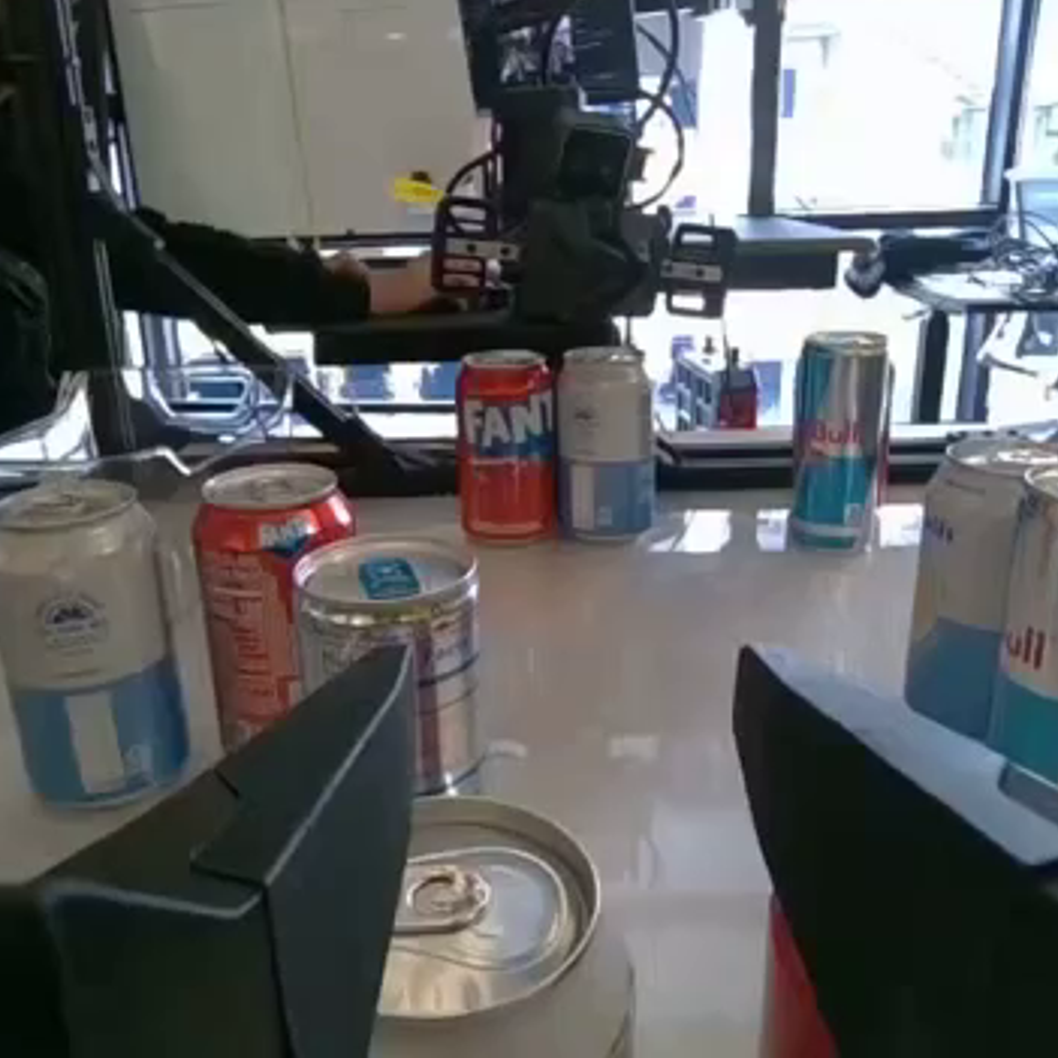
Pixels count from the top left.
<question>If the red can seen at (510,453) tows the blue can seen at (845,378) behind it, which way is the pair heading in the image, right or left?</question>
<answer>left</answer>
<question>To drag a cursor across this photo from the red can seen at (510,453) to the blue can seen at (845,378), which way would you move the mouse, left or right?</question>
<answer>right</answer>
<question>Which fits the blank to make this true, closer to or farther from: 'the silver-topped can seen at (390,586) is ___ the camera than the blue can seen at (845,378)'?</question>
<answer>closer to</answer>
